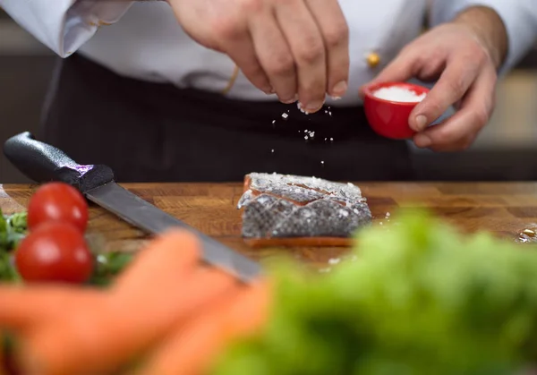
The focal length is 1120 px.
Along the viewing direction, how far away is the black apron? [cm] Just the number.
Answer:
87.2
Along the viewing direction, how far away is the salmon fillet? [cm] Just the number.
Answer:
70.4
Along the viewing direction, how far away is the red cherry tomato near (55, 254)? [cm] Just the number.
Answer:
58.1
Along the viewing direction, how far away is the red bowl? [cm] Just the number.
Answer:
77.6
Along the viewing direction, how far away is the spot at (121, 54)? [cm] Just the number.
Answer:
86.3
